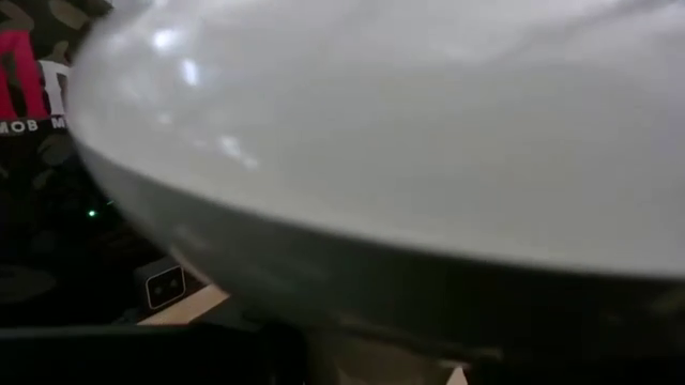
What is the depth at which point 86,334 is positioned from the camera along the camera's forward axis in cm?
3.6
